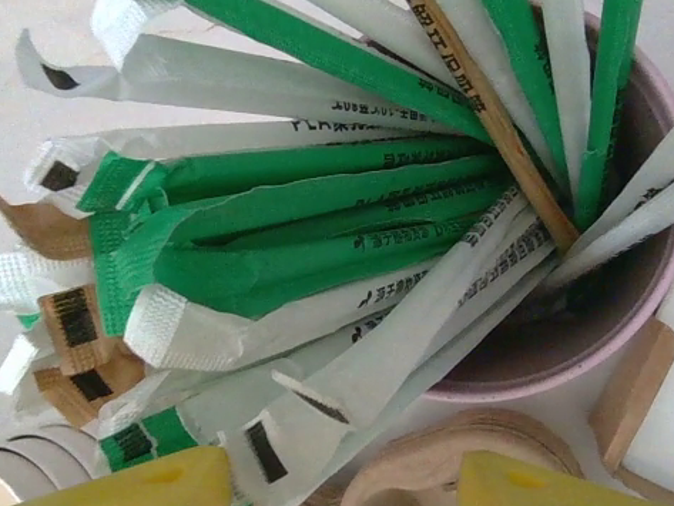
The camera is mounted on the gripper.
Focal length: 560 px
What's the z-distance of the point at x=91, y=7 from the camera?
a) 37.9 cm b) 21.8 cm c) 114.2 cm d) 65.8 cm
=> a)
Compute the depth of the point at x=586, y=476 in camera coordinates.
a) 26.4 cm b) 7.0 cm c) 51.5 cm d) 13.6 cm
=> a)
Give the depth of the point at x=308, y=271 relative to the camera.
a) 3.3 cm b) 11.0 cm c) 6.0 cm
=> b)
